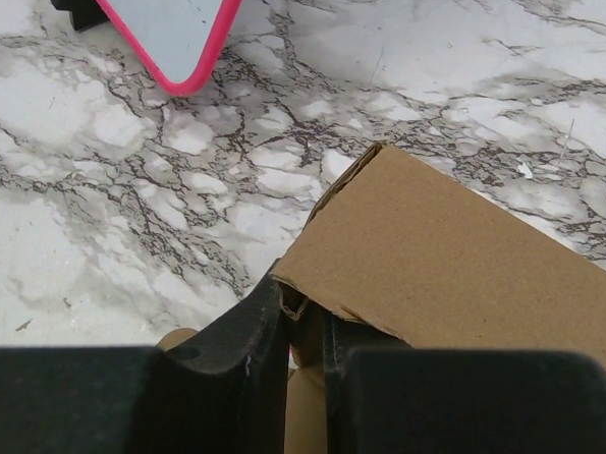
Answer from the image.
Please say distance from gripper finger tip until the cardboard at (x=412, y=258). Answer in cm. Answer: Approx. 5.7 centimetres.
